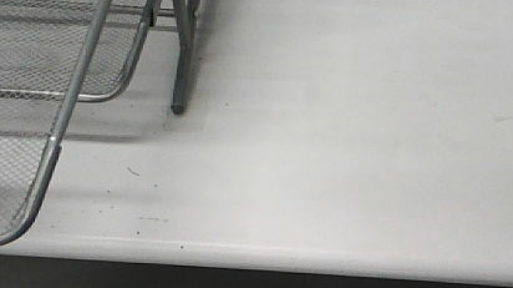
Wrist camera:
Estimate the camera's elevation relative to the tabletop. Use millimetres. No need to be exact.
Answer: About 366 mm.
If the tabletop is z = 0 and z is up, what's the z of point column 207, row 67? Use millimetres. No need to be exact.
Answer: About 0 mm.
